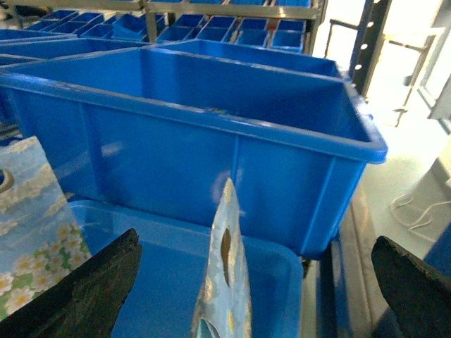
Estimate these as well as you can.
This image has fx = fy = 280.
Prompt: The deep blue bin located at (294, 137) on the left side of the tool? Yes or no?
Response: No.

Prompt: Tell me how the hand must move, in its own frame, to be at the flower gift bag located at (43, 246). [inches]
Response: 7.8 inches to the left / 5.3 inches down / 5.0 inches forward.

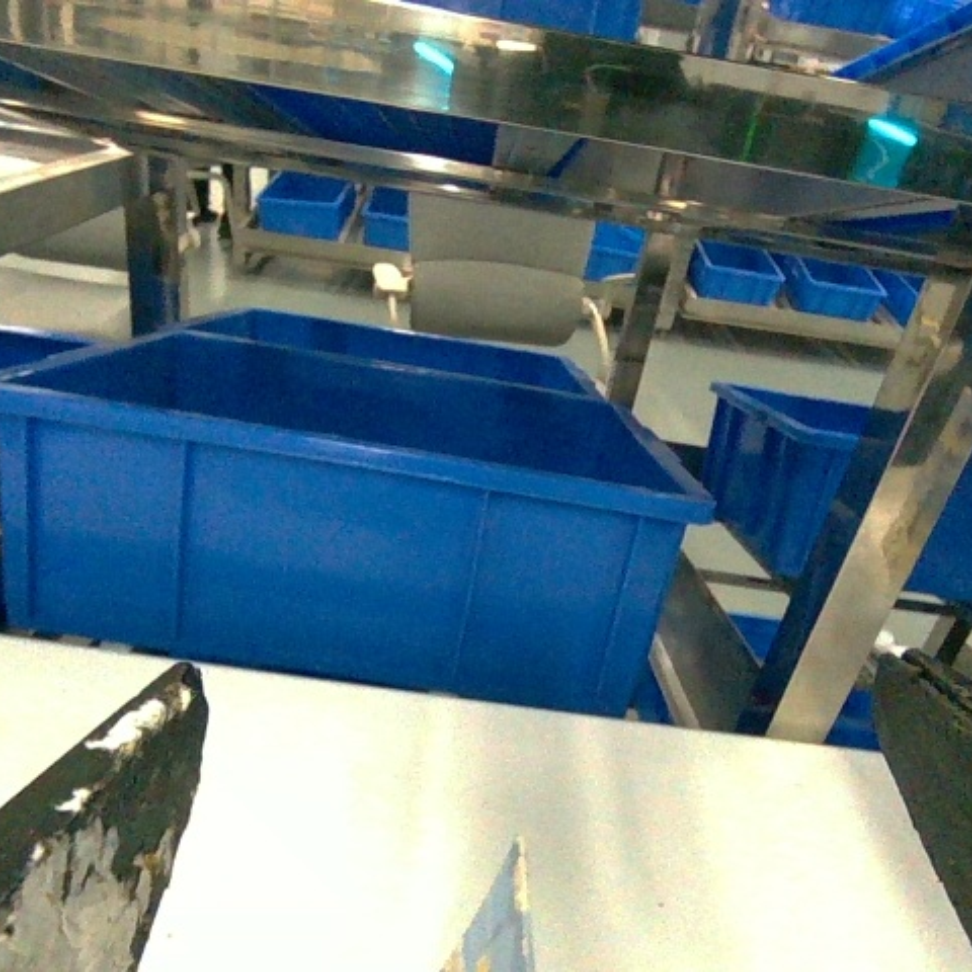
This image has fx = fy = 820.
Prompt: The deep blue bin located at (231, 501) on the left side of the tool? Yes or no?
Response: Yes.

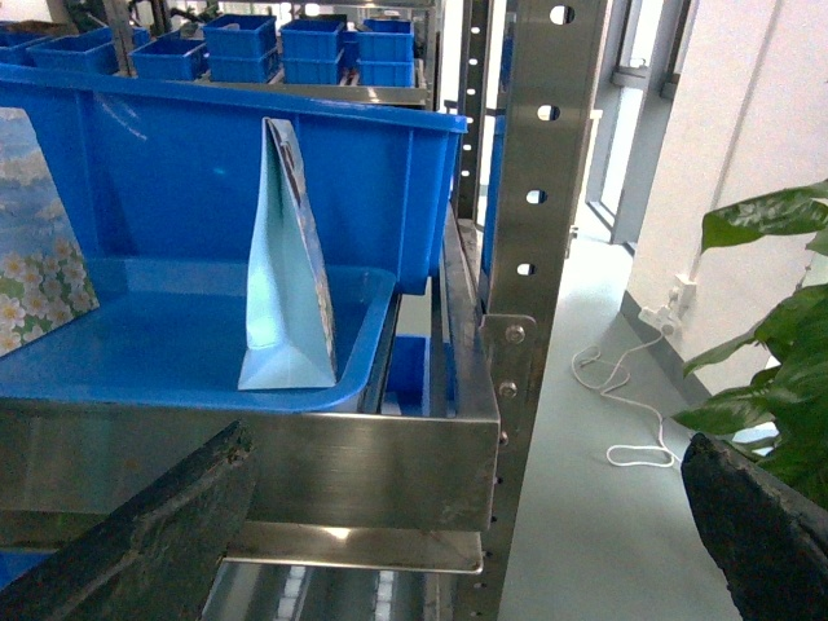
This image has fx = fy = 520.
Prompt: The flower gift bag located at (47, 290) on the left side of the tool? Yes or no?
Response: Yes.

